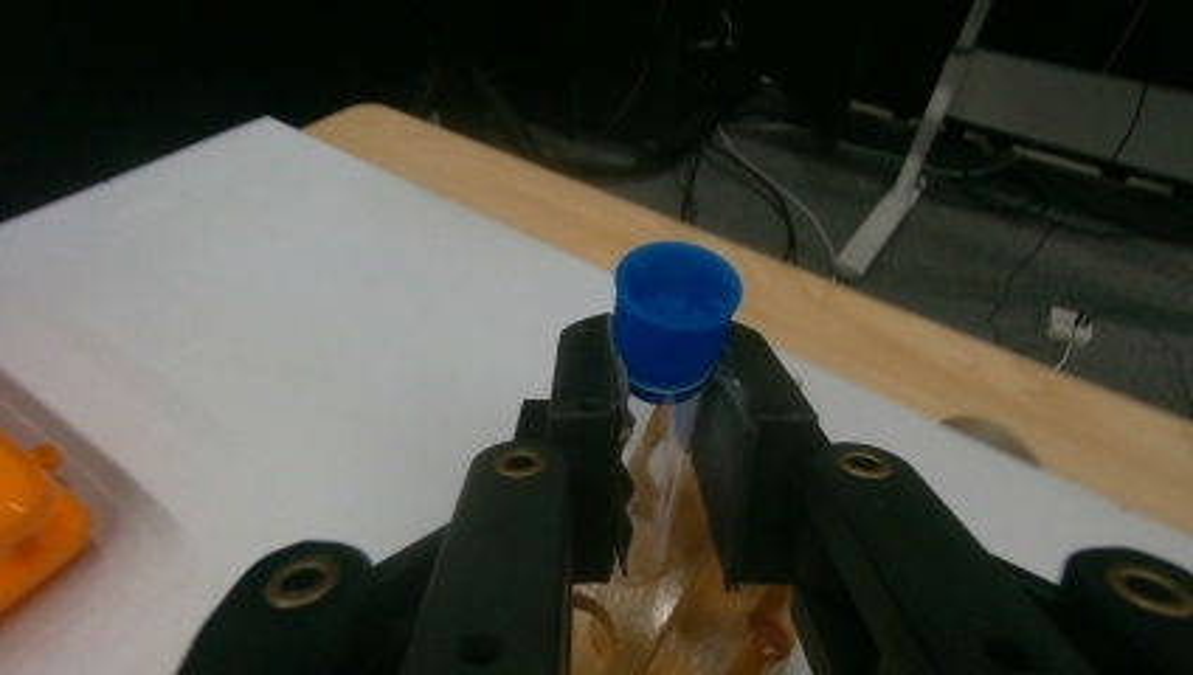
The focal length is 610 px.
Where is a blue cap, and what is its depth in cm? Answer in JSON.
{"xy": [676, 279], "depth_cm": 8.3}
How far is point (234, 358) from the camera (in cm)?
30.8
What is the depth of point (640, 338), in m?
0.080
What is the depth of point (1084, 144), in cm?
128.1
